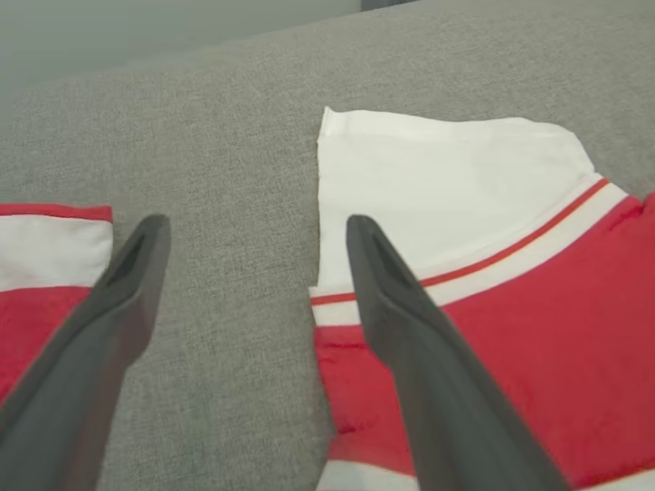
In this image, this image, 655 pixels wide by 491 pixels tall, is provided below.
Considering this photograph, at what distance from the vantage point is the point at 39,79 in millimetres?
537

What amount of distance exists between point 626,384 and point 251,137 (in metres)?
0.210

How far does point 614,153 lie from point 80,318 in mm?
285

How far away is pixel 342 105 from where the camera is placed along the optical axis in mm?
279

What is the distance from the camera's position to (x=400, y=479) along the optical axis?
16.8 centimetres

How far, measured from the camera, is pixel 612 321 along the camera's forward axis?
0.213 m

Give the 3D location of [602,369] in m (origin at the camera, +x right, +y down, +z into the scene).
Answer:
(0.109, 0.049, 0.203)

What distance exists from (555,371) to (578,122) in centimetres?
15.4

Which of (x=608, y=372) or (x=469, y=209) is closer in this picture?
(x=608, y=372)

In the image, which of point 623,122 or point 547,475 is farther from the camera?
point 623,122

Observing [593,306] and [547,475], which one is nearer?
[547,475]

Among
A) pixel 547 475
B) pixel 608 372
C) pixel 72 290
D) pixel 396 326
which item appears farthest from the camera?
pixel 608 372

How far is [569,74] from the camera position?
303 millimetres

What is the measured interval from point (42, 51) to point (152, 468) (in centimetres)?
57.6

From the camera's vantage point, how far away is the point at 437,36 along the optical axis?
330 mm

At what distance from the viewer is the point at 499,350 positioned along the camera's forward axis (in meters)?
0.199

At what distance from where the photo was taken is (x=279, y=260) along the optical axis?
219 millimetres

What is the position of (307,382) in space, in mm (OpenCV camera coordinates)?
(-9, 57, 192)

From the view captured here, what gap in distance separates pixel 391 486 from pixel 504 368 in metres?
0.066

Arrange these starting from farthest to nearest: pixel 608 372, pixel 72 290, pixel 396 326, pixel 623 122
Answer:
pixel 623 122
pixel 608 372
pixel 72 290
pixel 396 326

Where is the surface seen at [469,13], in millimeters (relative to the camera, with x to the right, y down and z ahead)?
(111, -182, 352)

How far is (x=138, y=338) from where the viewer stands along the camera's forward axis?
0.082m

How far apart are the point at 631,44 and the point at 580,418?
0.267 metres
